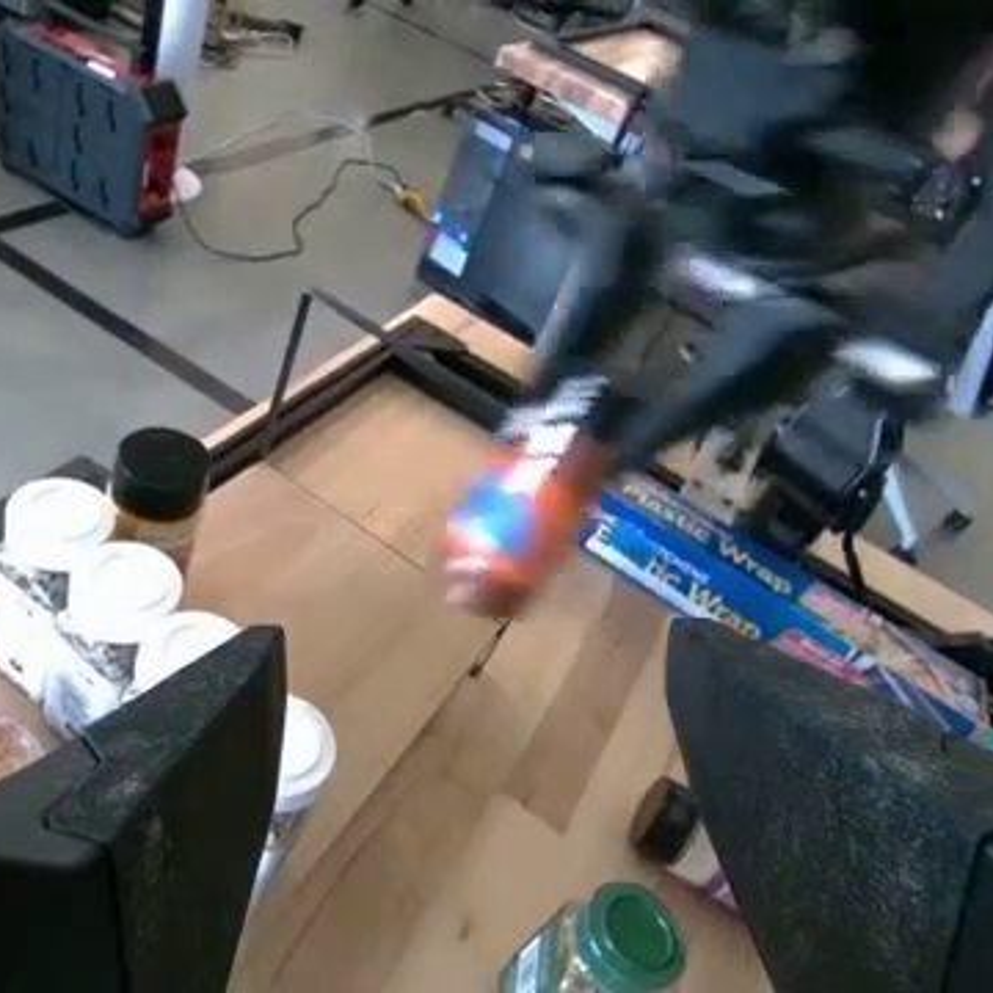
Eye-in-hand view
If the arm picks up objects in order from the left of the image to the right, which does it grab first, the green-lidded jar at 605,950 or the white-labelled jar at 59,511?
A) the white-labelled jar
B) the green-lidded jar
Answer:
A
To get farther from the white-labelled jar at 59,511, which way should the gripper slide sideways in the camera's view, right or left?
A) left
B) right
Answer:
B
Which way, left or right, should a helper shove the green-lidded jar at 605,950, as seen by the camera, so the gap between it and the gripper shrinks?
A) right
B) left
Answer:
B
